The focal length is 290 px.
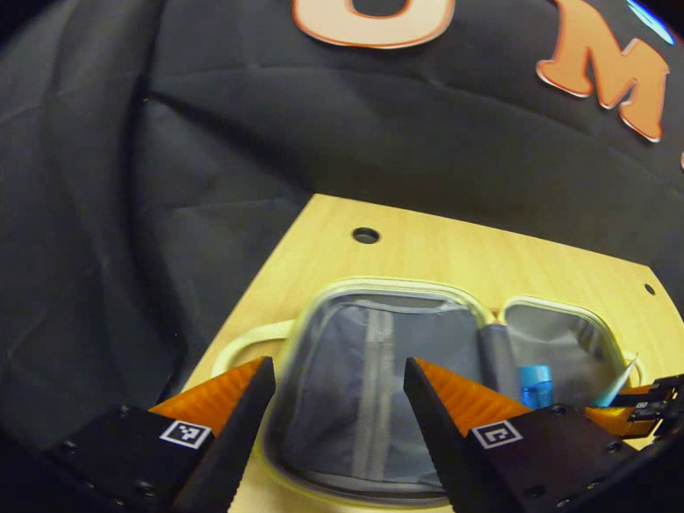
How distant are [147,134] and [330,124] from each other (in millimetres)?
454

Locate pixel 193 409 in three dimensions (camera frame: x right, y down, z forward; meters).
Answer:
(-0.057, 0.068, 0.082)

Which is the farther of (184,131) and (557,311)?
(184,131)

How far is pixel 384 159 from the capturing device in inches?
21.67

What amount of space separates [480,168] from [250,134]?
1.670 ft

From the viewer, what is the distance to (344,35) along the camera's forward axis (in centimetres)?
34.5

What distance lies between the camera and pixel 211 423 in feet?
0.247

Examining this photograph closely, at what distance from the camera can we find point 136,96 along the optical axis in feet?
1.355

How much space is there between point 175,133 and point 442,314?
70.9cm

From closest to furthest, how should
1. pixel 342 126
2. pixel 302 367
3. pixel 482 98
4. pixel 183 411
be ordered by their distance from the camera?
pixel 183 411, pixel 302 367, pixel 482 98, pixel 342 126

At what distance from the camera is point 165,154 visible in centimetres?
55.3

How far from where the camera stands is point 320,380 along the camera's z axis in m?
0.291

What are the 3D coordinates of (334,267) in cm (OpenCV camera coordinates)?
(-1.4, 2.3, 51.2)

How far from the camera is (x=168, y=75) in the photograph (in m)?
0.420

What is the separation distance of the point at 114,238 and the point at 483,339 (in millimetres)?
858

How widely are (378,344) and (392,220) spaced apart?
0.391m

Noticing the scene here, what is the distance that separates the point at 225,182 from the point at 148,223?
294 millimetres

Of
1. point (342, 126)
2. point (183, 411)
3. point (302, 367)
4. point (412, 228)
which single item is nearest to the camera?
point (183, 411)

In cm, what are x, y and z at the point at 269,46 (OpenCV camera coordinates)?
(-14.0, -44.8, 37.8)

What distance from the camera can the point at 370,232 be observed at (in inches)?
24.06

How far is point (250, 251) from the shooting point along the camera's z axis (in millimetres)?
762

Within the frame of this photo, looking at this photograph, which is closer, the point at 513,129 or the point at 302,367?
the point at 302,367

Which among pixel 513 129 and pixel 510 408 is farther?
pixel 513 129
